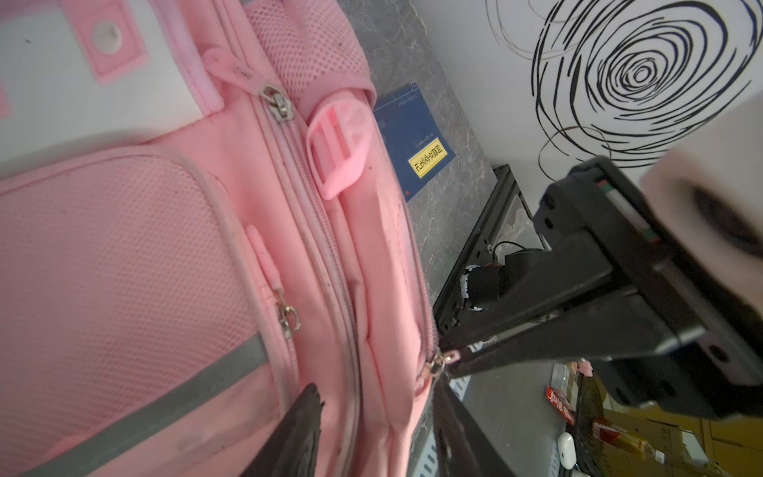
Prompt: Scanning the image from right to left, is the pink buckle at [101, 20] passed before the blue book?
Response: no

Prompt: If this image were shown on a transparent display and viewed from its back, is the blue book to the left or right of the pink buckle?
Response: left

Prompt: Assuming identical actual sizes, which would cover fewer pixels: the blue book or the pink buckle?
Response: the blue book

